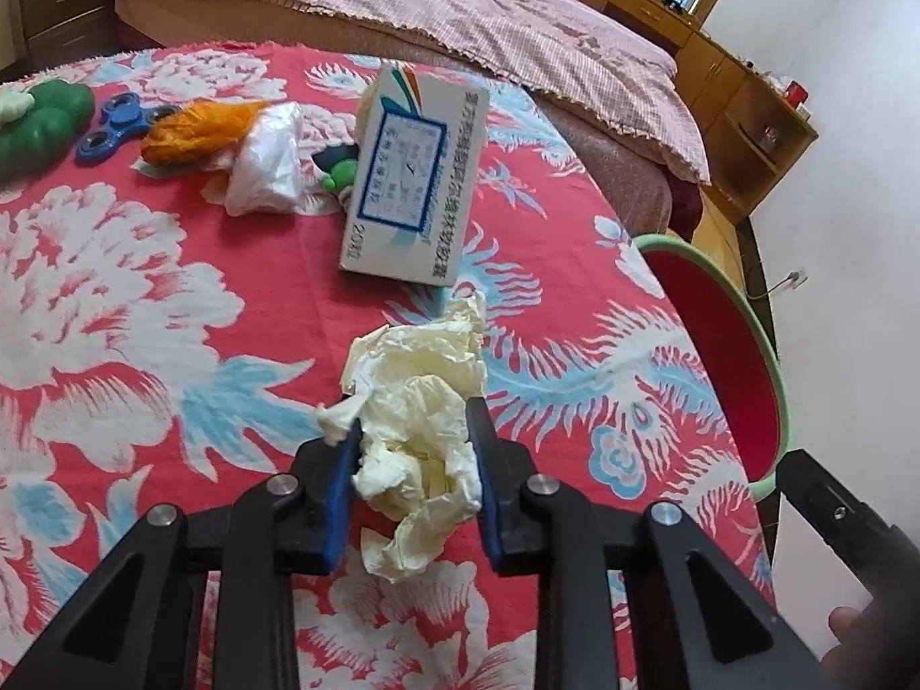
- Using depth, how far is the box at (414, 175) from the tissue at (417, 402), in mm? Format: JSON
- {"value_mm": 95}
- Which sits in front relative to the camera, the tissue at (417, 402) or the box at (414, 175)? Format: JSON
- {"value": "tissue"}
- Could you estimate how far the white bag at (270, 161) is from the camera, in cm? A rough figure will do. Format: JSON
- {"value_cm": 17}
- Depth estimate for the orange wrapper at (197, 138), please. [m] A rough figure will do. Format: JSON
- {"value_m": 0.17}
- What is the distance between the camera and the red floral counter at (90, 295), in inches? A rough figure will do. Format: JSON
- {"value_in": 5}
